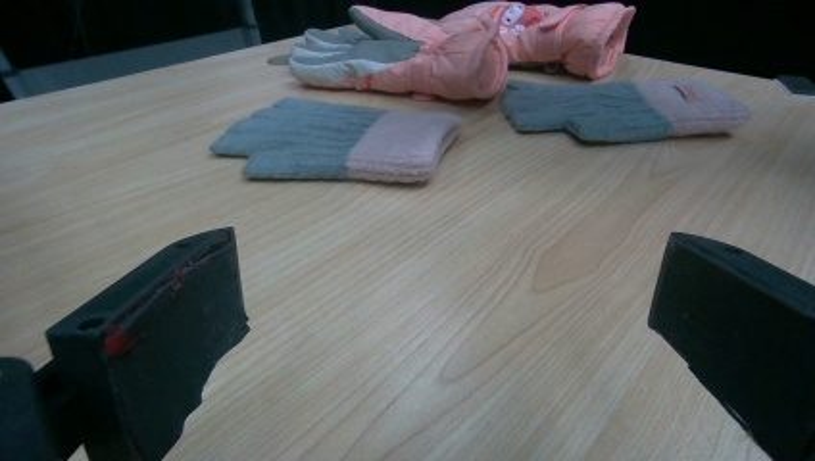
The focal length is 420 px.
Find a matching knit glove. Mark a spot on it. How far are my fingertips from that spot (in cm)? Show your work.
Where the fingertips would meet: at (443, 258), depth: about 11.4 cm
Matching knit glove: at (306, 139), depth: about 27.4 cm
Forward = object depth - fingertip depth = 27.4 - 11.4 = 16.0 cm
Right of the fingertips: about -7.6 cm
Down from the fingertips: about -6.8 cm
Straight-line distance = sqrt(forward^2 + right^2 + down^2) = sqrt(16.0^2 + (-7.6)^2 + (-6.8)^2) = 19.0 cm
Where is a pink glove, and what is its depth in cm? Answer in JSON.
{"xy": [573, 35], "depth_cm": 35.8}
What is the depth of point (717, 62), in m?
0.47
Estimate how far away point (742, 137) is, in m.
0.28
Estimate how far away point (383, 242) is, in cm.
20.4
